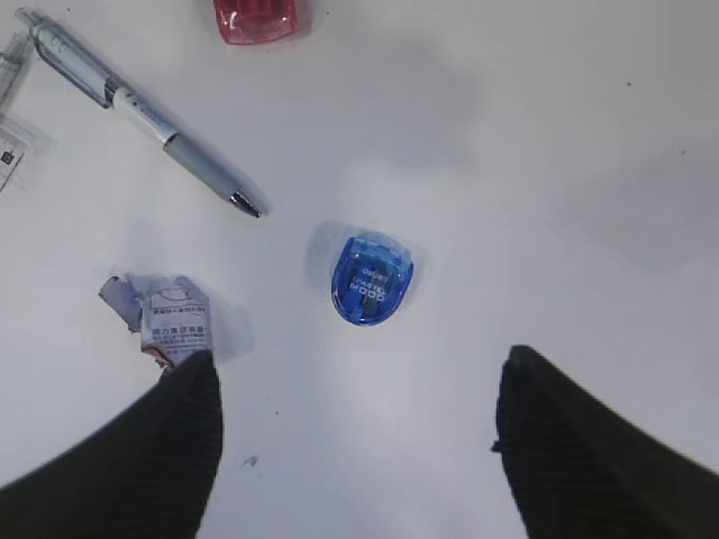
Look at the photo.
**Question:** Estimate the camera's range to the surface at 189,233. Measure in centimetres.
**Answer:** The camera is 28.2 centimetres from the surface at 189,233.

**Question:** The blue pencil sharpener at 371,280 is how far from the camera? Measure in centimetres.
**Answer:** 26.7 centimetres.

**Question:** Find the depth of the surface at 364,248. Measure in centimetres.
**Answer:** Estimated at 27.0 centimetres.

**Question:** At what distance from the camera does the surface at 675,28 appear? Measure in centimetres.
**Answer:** The depth is 27.4 centimetres.

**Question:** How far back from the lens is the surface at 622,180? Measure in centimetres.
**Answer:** It's roughly 28.0 centimetres from the lens.

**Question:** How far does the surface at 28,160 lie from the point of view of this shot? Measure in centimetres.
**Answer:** Roughly 27.8 centimetres from the viewpoint.

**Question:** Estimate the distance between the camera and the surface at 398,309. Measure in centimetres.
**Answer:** Around 28.5 centimetres.

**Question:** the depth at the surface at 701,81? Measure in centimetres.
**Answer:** Somewhere near 27.6 centimetres.

